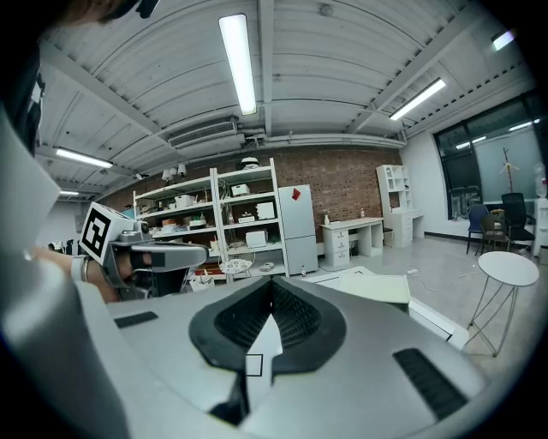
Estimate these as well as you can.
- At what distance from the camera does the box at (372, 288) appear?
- About 333 millimeters from the camera.
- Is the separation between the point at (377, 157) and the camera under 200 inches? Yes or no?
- Yes.
